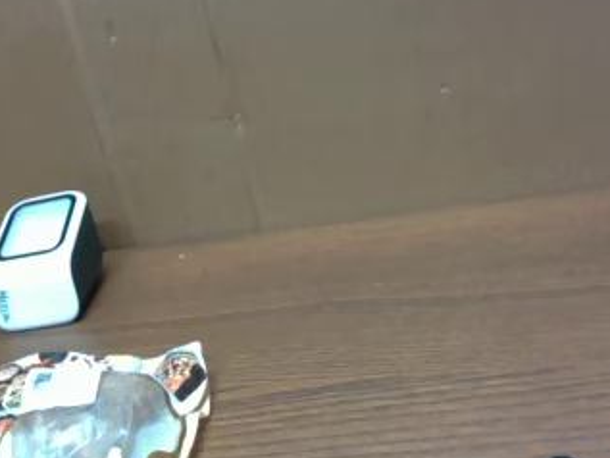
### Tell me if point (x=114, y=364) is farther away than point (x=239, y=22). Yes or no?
no

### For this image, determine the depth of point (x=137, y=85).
roughly 24.0 in

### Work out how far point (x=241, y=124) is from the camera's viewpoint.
roughly 24.2 in

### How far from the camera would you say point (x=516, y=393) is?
roughly 14.6 in

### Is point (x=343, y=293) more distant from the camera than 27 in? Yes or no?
no

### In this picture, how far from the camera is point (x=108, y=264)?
roughly 25.8 in

